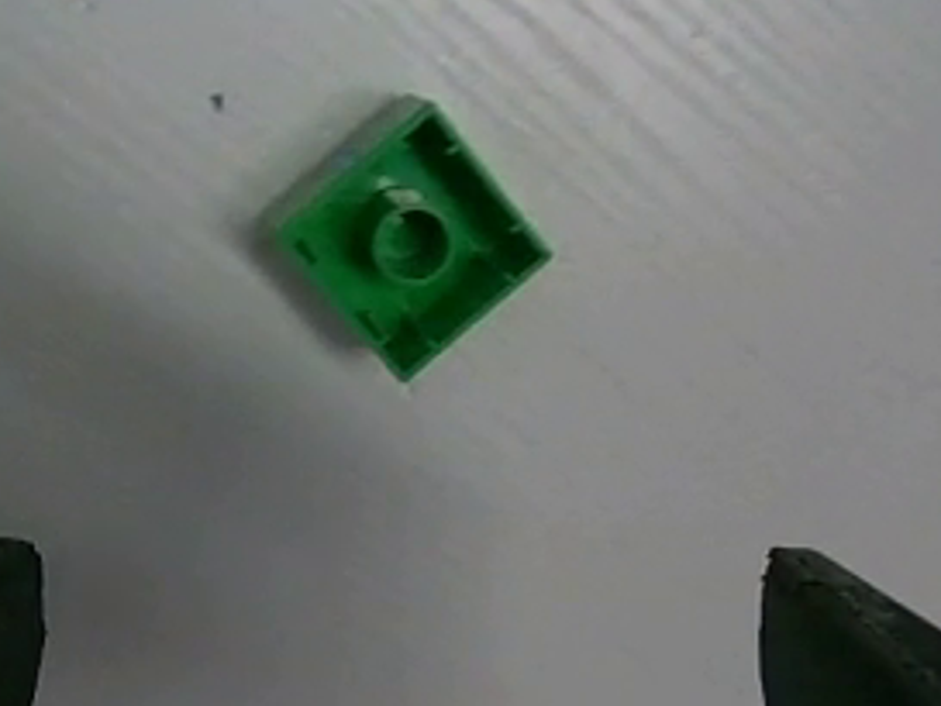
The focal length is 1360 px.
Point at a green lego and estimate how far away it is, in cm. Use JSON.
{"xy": [405, 235], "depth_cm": 21.9}
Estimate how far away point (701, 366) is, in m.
0.251
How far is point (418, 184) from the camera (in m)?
0.218
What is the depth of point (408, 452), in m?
0.244
